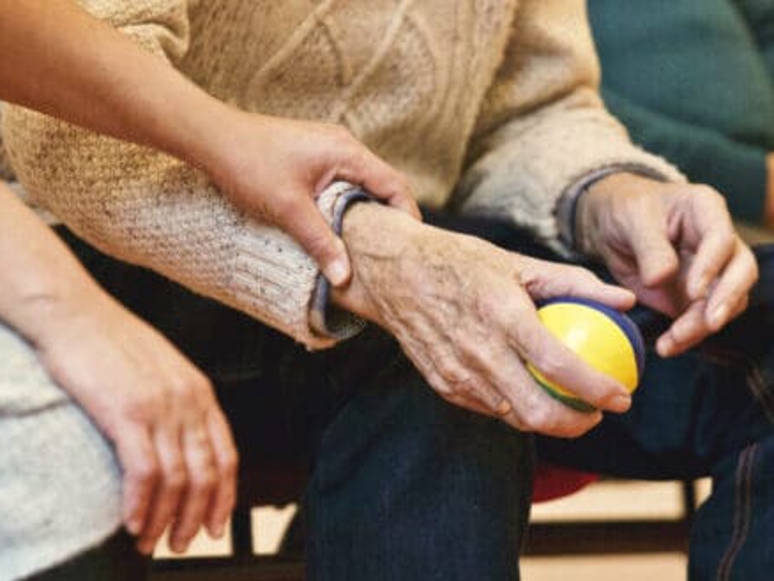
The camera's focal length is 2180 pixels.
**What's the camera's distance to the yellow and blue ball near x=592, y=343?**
About 108.3 cm.

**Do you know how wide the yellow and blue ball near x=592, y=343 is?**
It's about 6.2 cm across.

